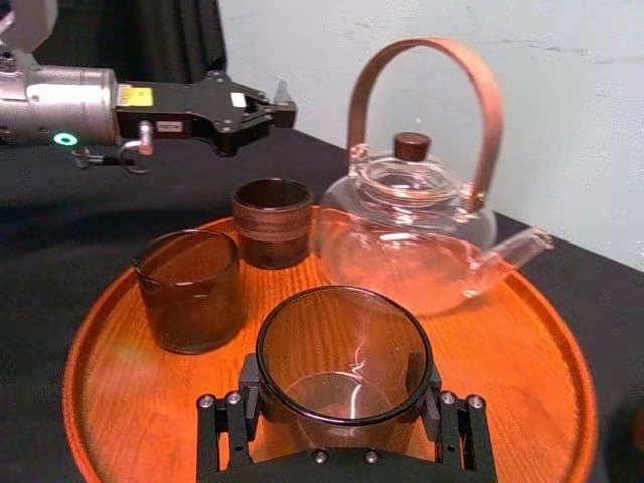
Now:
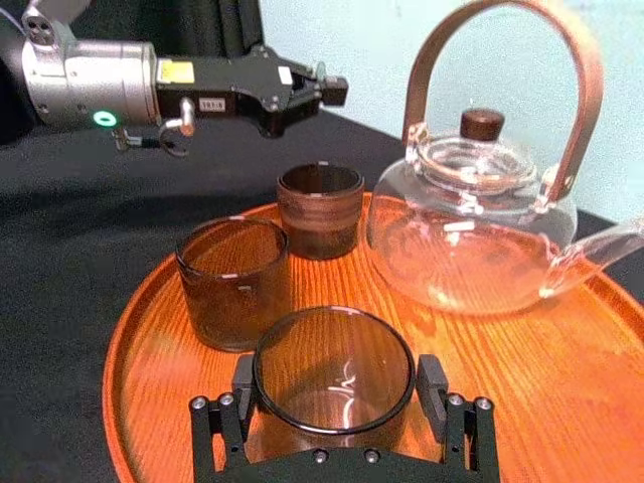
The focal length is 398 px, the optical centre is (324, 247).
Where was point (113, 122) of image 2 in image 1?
[74, 142]
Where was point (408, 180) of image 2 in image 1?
[350, 195]
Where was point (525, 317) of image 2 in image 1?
[454, 315]
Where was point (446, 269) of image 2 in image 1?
[387, 274]
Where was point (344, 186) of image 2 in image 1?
[294, 200]
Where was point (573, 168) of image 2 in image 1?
[484, 184]
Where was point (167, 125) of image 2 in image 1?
[126, 145]
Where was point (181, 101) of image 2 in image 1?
[140, 123]
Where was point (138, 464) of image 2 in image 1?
[98, 458]
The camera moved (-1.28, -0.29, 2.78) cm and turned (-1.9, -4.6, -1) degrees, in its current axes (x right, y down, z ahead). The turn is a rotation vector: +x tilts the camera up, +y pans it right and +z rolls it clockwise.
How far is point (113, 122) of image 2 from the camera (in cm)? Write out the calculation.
In image 1: (74, 142)
Lens distortion: small
With the camera's turn undone = (74, 142) rotated by (1.9, 4.6, 1) degrees = (116, 129)
Disparity in y = 129 - 122 = 7 px, too small to triangulate
Depth ~ 28.6 cm
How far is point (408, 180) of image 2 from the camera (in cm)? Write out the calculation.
In image 1: (350, 195)
Lens distortion: small
With the camera's turn undone = (350, 195) rotated by (1.9, 4.6, 1) degrees = (384, 182)
Disparity in x = 384 - 408 = -24 px
Pixels from centre = 384 - 324 = 60 px
Depth = (focal length * move right - pixels from centre * move ahead) / disparity = (398 * (-1.28) - 60 * 2.78) / (-24) = (-509.44 - 166.8) / (-24) = -676.24 / (-24) = 28.2 cm
